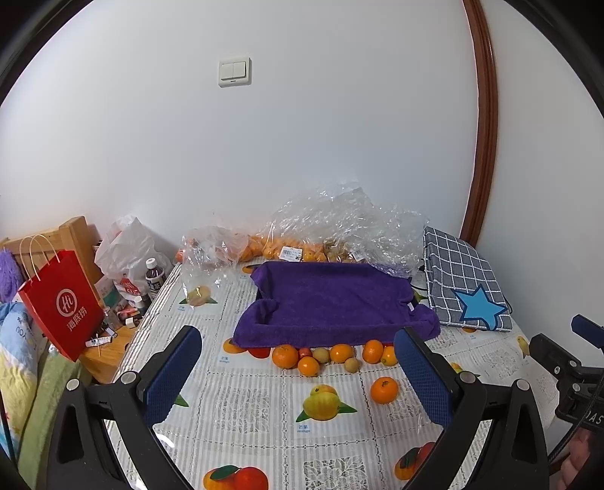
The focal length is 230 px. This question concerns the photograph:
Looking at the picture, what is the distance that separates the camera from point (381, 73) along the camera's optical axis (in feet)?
1.50

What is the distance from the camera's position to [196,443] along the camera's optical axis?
0.22 meters

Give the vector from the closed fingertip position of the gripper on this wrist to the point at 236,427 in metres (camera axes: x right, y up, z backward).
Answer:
(-0.085, -0.192, -0.119)

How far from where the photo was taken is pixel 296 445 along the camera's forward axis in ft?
0.76

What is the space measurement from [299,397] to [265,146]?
0.59 metres

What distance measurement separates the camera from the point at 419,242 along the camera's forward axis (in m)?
0.52

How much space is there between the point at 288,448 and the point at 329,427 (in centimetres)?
6.4

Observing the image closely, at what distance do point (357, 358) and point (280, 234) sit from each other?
1.272 feet

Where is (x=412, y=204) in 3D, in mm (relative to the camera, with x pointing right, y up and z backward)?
(368, 187, -667)

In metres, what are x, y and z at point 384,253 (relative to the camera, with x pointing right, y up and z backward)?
(0.220, 0.023, -0.564)

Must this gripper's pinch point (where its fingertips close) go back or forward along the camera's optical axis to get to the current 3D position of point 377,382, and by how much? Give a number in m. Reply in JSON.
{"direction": "forward", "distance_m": 0.159}

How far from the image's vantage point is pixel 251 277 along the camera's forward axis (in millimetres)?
532

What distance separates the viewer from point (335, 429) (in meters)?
0.25

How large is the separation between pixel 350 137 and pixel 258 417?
0.67 m

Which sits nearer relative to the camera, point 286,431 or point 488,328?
point 286,431

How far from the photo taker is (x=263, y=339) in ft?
1.24

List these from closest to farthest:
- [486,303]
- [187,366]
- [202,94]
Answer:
[187,366] < [486,303] < [202,94]

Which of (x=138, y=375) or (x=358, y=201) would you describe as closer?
(x=138, y=375)

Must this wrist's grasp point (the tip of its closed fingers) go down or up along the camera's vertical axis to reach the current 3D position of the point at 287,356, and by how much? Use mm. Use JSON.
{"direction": "down", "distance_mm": 111}

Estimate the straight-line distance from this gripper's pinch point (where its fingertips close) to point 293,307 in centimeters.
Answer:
33.8

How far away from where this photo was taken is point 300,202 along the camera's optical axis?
604 mm

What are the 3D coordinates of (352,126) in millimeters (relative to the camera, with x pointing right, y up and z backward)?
(150, 373, -549)

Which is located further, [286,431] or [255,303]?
[255,303]

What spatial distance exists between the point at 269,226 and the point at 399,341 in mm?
556

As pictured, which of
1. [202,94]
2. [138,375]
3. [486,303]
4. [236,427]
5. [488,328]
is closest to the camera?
[138,375]

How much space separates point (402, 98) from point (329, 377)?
72.2 cm

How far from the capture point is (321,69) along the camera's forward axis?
460 mm
